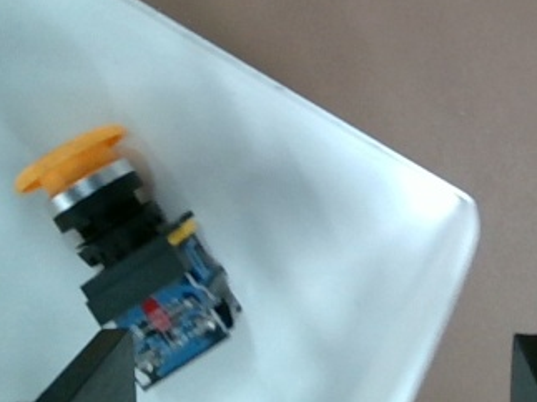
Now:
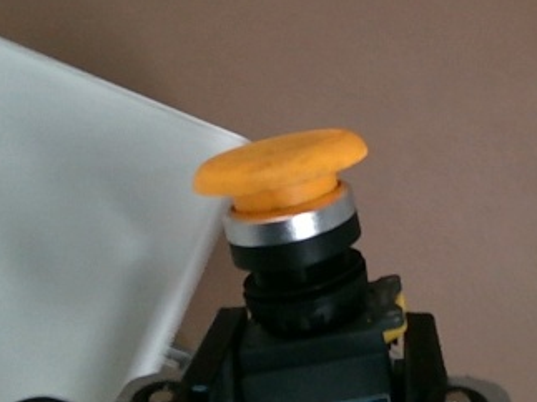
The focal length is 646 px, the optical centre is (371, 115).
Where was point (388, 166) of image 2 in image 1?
out of view
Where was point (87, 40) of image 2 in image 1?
[226, 15]
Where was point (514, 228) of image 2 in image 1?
out of view
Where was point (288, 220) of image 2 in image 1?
moved
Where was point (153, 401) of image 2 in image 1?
on the gripper
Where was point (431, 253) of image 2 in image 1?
out of view
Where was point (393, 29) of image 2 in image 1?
out of view
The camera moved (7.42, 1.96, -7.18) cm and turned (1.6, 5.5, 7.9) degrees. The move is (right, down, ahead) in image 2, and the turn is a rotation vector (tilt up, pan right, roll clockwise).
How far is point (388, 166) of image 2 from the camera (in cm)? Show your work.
Same point in image 1: out of view, so can't triangulate
Depth by eye ≈ 51.7 cm
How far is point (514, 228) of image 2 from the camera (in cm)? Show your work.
Same point in image 1: out of view, so can't triangulate
Depth by eye ≈ 52.4 cm
